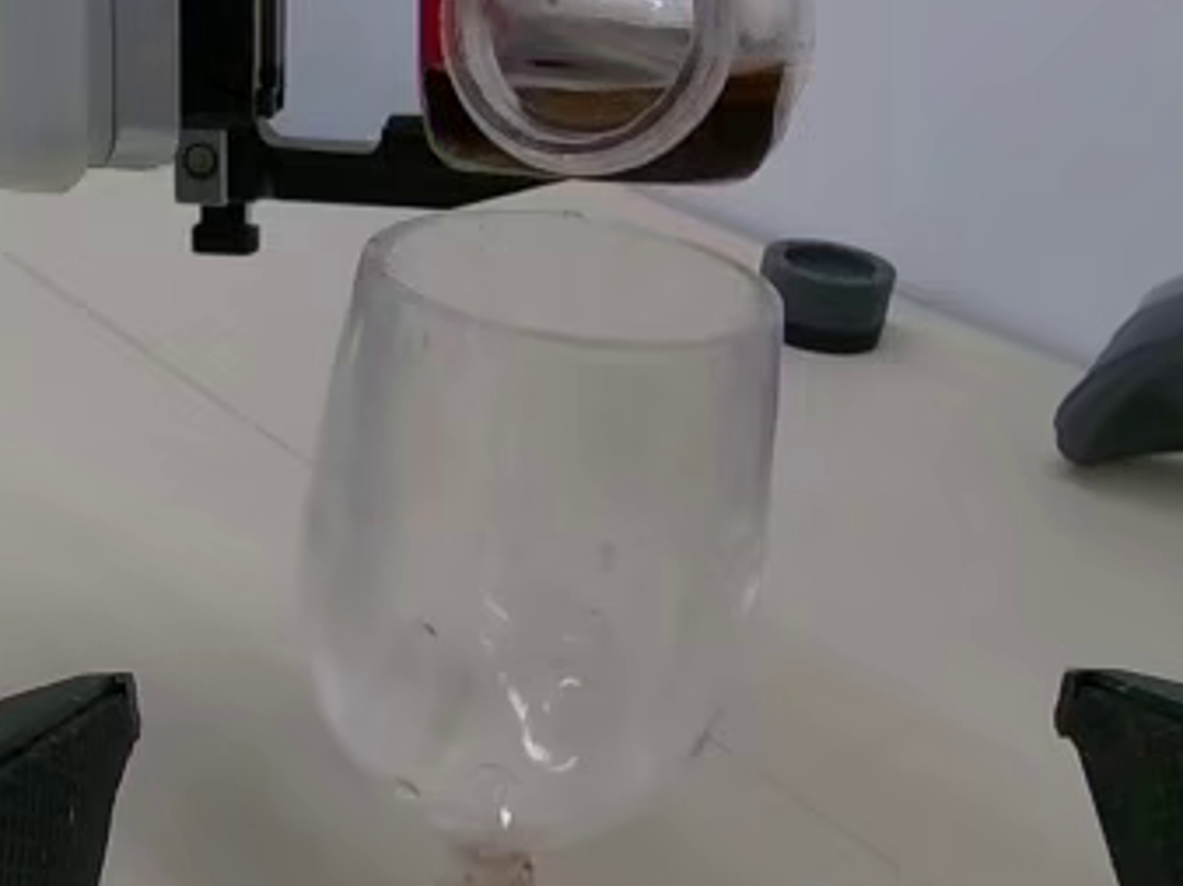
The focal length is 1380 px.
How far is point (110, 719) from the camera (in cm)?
9.7
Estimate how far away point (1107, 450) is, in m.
0.552
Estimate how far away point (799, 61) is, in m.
0.190
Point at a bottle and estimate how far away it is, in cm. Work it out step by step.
Pixel: (670, 82)
Endpoints: (421, 21), (810, 21)
Apparent size = 810 - 421 = 389 px
Physical size: about 5.3 cm
Distance = focal length * physical size / apparent size = 1380 * 5.3 / 389 = 18.8 cm
